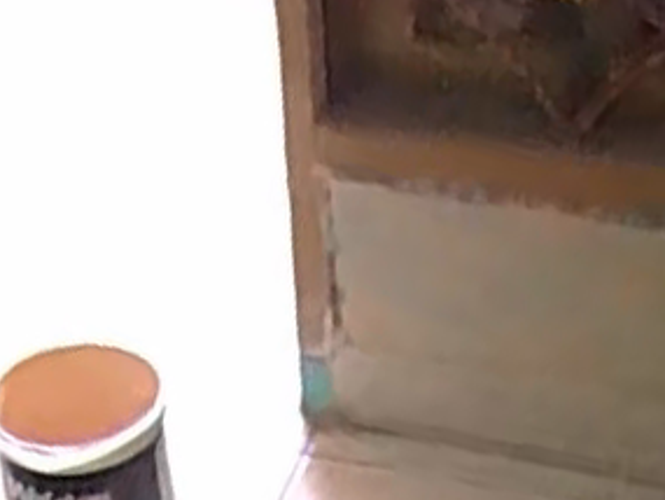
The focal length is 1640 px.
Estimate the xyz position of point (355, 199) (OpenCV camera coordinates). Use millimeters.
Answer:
(22, -49, 1596)

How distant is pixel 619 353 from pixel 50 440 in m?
0.543

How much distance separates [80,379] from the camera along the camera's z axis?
1.506 meters

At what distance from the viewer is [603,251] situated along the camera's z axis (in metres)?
1.518

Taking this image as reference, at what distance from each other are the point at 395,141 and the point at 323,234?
0.403ft

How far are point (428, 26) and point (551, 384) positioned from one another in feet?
1.275

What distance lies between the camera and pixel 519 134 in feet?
4.914

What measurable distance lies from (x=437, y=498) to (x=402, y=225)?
0.265 m

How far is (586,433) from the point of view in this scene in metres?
1.642

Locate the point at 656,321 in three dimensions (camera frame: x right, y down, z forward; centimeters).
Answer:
(29.8, 6.6, 154.2)

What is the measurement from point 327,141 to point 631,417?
1.304 ft

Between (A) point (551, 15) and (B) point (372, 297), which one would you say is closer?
(A) point (551, 15)

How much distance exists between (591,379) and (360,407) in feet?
0.830

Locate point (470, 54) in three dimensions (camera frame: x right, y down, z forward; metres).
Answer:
(0.121, -0.173, 1.475)

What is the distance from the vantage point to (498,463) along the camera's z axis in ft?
5.572

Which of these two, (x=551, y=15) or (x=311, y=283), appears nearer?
(x=551, y=15)

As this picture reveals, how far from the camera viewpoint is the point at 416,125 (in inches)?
60.19

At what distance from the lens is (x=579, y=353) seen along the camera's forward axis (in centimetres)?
159.7

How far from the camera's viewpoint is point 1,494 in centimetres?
152.4

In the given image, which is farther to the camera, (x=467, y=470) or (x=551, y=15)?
(x=467, y=470)

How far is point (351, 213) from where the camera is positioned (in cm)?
159.0
